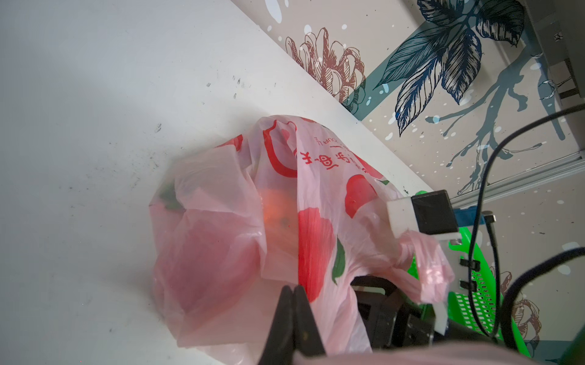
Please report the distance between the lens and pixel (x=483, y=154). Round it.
about 69 centimetres
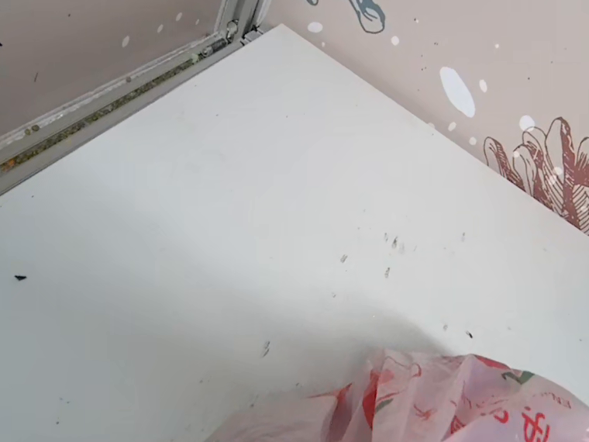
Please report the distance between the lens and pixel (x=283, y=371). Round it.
about 35 centimetres
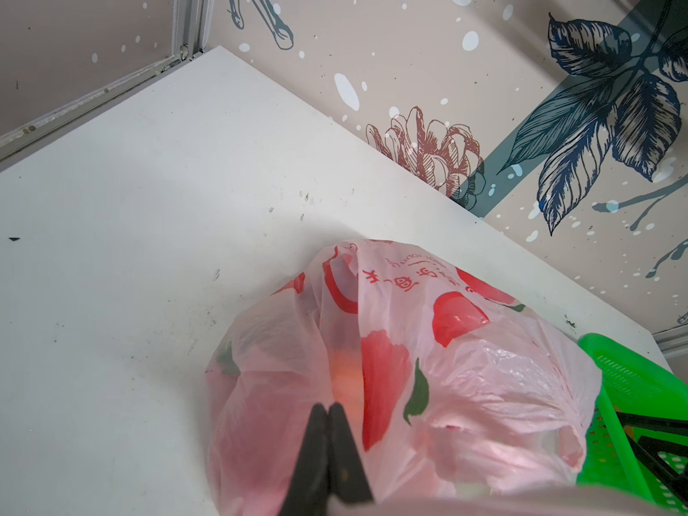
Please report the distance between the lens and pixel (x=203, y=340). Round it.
about 24 centimetres
